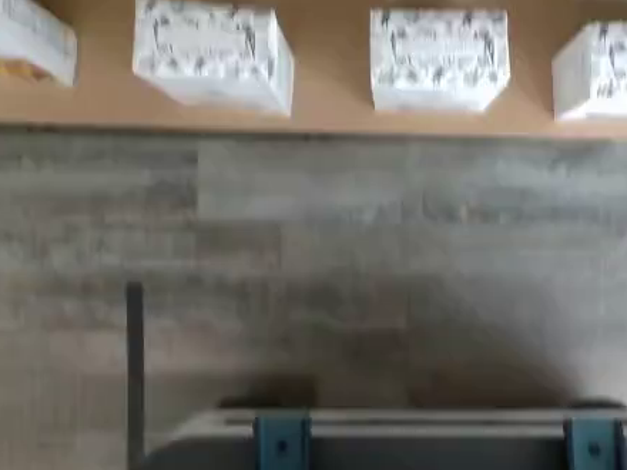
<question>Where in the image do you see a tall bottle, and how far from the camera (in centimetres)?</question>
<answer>I don't see a tall bottle.</answer>
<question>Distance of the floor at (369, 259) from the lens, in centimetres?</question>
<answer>98.9 centimetres.</answer>
